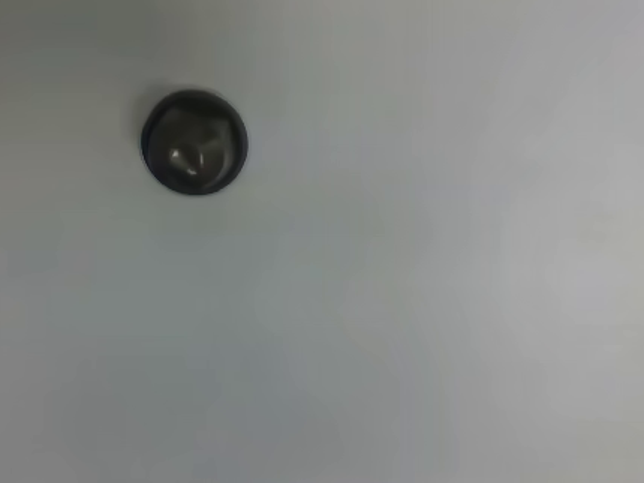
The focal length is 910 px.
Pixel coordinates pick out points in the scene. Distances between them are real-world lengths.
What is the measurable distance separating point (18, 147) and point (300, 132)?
0.309ft

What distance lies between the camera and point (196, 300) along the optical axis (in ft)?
1.043

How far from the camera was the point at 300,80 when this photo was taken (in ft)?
1.006

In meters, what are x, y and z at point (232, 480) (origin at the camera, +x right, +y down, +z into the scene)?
(-0.033, 0.088, 0.333)

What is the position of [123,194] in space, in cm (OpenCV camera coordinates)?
(-6.8, -1.6, 30.9)

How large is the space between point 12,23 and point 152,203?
73 millimetres

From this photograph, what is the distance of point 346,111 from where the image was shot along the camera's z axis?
309 mm

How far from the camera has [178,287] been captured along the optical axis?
0.317m

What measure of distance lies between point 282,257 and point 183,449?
0.262 ft

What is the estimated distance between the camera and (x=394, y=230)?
0.318 meters

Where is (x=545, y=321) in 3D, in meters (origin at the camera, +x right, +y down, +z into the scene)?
(0.080, 0.029, 0.328)

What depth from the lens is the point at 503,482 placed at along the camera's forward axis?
0.340 metres

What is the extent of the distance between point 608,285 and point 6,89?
217 millimetres

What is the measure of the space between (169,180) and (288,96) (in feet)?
0.163

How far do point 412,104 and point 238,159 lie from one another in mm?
63

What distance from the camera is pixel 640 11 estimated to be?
12.22 inches

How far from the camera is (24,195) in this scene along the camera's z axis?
30.7 cm

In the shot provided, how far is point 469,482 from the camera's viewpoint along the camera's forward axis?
13.34 inches
